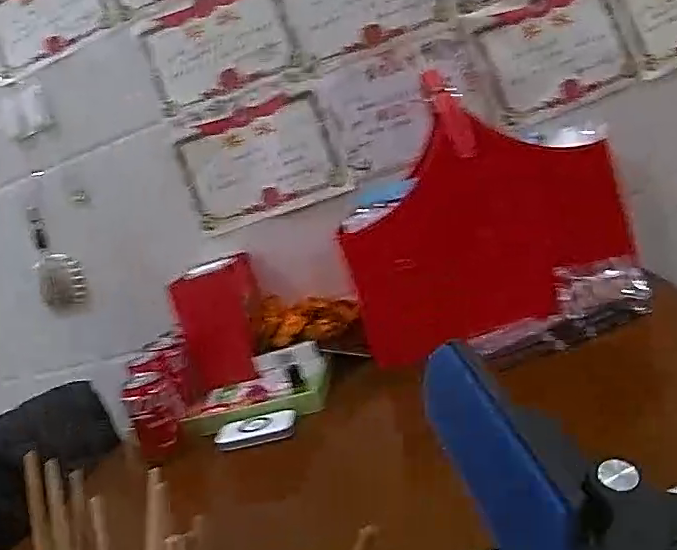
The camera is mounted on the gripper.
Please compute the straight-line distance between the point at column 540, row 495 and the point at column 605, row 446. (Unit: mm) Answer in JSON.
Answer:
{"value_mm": 484}
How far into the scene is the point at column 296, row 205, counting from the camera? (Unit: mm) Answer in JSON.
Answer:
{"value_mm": 1038}
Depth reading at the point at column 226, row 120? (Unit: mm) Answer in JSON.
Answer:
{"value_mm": 1016}
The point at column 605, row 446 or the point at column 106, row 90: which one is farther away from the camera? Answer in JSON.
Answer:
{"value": "point at column 106, row 90"}
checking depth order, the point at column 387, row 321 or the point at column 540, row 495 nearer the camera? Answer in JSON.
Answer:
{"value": "point at column 540, row 495"}
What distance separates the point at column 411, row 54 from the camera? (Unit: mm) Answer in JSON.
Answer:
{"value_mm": 965}
